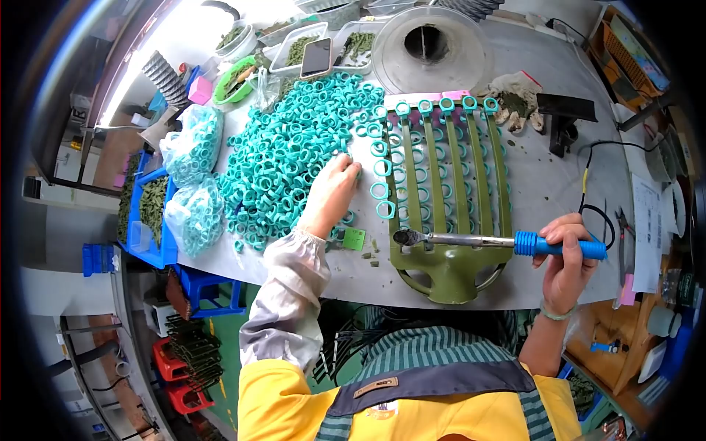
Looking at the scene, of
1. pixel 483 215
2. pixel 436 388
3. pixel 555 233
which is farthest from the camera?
pixel 483 215

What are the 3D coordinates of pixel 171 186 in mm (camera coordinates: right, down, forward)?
(-664, -155, 562)

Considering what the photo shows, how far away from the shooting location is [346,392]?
0.25m

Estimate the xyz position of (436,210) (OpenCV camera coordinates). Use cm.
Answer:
(11.1, -3.2, 33.6)

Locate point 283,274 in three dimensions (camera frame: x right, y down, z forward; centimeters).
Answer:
(-12.0, 6.5, 32.1)

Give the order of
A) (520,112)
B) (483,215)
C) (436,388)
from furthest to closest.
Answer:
(520,112) > (483,215) > (436,388)

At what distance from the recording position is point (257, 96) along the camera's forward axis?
47.7cm

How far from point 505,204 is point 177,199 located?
764 millimetres

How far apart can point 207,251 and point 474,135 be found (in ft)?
2.40

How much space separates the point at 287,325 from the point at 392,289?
0.20m

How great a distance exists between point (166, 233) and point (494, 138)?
95.3 cm

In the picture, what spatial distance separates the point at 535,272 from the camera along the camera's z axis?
0.34 metres

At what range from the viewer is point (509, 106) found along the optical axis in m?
0.36

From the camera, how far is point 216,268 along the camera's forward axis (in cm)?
54.0

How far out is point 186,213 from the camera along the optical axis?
0.47 metres

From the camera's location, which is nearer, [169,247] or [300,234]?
[300,234]

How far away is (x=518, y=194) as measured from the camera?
1.165ft

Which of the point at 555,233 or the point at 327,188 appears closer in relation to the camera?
the point at 555,233

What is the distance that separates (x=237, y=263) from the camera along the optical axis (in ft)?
1.70

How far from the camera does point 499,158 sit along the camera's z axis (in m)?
0.31

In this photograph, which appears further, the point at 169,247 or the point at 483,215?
the point at 169,247

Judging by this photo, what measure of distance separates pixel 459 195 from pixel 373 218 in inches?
6.55

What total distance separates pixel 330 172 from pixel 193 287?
3.892 feet
